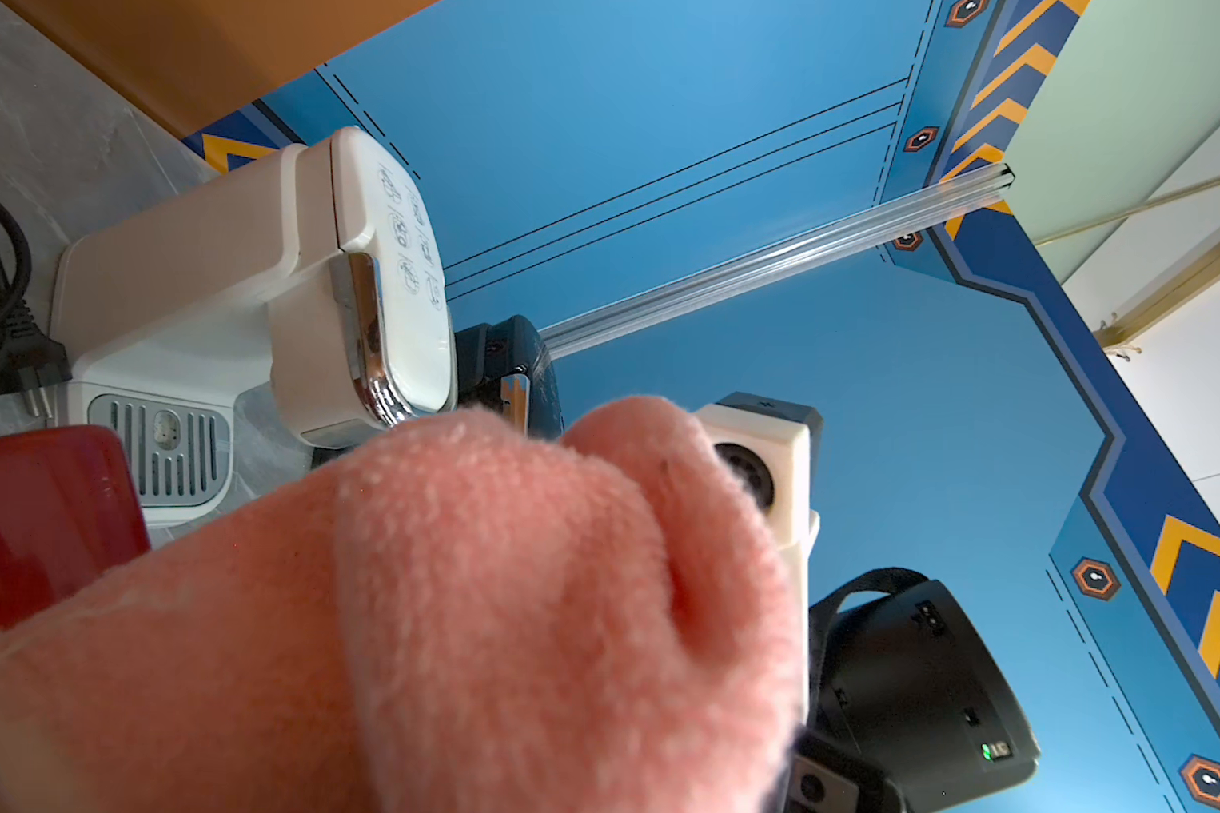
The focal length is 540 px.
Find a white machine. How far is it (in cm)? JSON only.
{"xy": [277, 278], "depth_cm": 31.7}
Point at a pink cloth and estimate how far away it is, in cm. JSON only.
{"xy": [549, 708], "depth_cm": 5.2}
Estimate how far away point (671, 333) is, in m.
0.963
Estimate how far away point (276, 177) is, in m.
0.334
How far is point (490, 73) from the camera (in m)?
0.545
